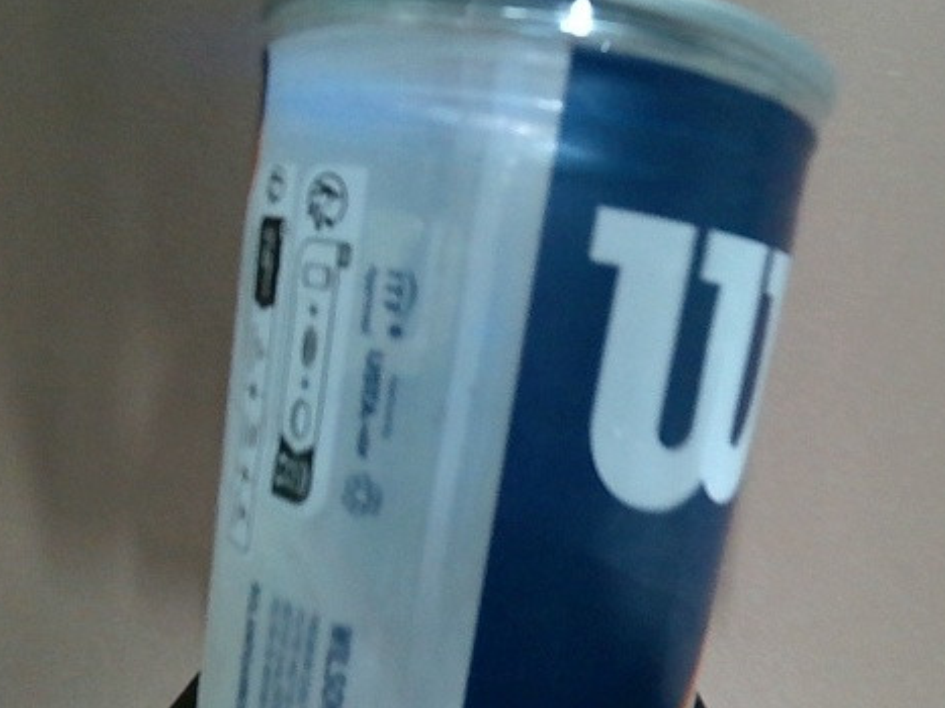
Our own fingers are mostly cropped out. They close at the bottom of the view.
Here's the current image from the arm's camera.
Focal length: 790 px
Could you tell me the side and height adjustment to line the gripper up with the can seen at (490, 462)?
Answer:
1.0 cm to the right; 6.3 cm up
